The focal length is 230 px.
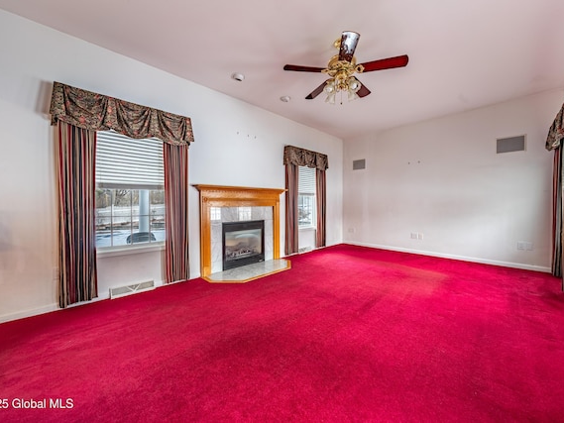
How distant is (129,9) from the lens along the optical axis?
2.32m

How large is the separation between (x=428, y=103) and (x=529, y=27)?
187 cm

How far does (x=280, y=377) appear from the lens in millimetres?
1591

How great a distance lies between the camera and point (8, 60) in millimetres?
2408

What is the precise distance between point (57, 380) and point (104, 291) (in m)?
1.53

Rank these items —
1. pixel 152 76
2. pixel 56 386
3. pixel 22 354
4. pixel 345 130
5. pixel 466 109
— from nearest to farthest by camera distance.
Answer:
pixel 56 386 → pixel 22 354 → pixel 152 76 → pixel 466 109 → pixel 345 130

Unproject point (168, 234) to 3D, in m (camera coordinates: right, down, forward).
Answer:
(-1.60, 0.32, 3.37)

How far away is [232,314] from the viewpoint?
251 centimetres

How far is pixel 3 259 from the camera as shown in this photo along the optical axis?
2.41 meters

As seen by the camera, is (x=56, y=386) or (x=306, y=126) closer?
(x=56, y=386)

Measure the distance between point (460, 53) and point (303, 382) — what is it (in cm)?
388

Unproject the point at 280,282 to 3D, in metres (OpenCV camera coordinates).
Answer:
(-0.02, 1.05, 3.46)

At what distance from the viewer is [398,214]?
18.3ft

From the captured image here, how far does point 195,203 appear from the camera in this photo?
372 cm

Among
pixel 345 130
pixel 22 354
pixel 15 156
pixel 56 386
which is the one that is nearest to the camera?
pixel 56 386

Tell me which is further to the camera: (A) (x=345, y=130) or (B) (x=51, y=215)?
(A) (x=345, y=130)

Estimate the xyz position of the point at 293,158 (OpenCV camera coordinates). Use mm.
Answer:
(273, -1169, 5106)

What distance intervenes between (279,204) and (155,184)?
2.32 metres

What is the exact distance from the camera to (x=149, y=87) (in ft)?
10.7

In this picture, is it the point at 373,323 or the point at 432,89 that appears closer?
the point at 373,323

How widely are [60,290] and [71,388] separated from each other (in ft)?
5.09

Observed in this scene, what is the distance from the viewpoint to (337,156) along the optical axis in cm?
646

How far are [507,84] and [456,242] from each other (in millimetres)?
2874
